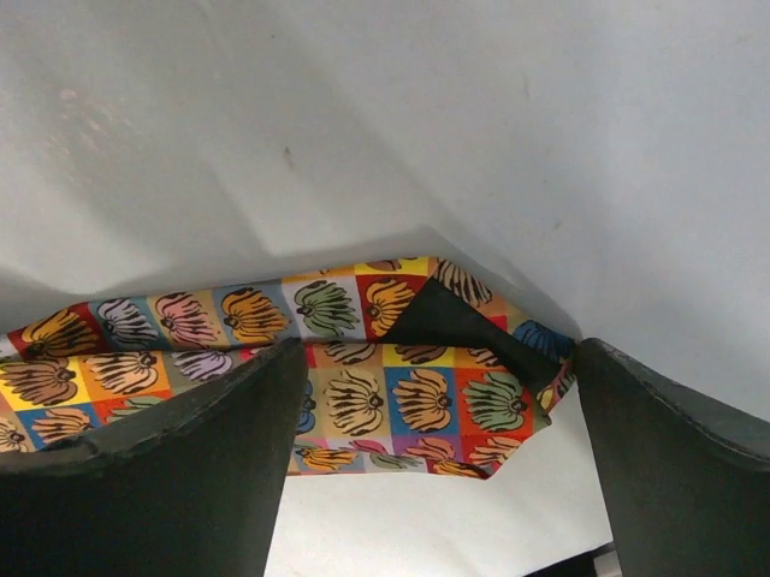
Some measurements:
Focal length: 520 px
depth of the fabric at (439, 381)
roughly 5.6 inches
